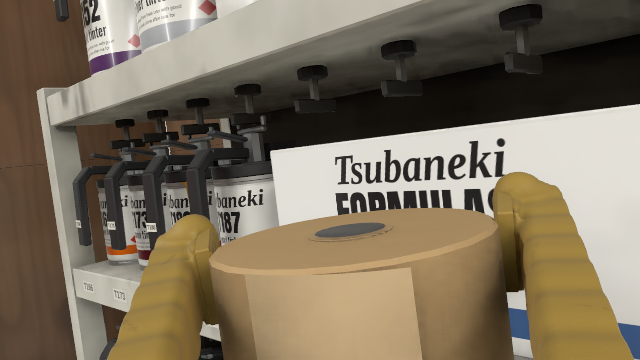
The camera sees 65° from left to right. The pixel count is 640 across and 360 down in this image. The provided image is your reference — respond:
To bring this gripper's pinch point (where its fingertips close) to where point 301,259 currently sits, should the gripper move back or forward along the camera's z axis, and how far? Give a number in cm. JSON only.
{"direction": "back", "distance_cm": 7.1}

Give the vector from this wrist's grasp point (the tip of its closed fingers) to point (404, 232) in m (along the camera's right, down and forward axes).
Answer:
(0.015, -0.007, -0.050)

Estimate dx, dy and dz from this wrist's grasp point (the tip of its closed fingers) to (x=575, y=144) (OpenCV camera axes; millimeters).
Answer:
(127, -46, 51)

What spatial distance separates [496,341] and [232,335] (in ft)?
0.283

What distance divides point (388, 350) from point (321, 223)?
0.097 metres

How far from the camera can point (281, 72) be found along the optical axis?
539mm

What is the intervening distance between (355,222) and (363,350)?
0.085 meters

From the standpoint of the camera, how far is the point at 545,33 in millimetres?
492

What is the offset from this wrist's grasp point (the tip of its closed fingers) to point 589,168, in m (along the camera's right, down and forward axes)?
(0.133, -0.032, 0.047)

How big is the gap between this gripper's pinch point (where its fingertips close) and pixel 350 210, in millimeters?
173

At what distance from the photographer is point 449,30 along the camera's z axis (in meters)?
0.423

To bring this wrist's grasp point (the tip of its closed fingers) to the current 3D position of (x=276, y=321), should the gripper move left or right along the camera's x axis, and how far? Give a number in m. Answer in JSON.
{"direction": "left", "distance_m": 0.029}

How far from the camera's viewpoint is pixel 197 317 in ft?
0.613

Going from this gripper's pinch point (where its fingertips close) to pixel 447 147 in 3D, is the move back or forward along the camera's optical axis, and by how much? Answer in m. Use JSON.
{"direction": "forward", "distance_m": 0.106}

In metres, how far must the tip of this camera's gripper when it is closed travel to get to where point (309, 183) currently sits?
0.203

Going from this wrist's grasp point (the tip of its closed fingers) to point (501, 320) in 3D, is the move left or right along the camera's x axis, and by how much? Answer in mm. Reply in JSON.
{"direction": "right", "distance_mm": 44}

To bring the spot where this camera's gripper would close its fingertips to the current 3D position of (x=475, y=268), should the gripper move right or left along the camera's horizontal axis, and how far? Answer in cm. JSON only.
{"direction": "right", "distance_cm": 3.2}

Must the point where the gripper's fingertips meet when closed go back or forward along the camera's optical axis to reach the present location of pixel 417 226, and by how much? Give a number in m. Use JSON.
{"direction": "back", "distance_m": 0.042}

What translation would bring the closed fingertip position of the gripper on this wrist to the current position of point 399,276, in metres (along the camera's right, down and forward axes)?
(0.006, 0.000, -0.095)

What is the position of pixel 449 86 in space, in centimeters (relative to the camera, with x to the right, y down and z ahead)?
(18.9, -13.6, 73.6)
